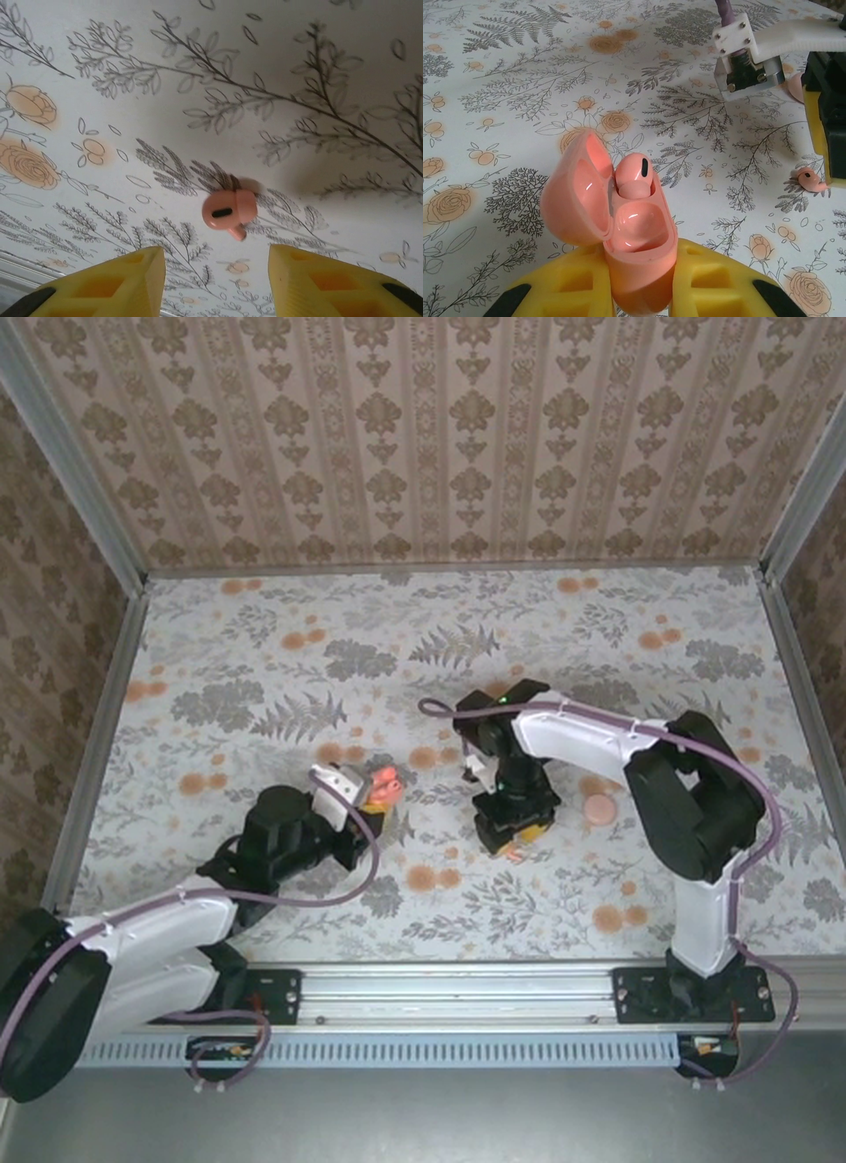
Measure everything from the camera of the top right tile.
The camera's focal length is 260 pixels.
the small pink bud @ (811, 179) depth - 21.6 cm.
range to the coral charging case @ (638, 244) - 7.5 cm.
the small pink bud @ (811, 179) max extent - 2.6 cm.
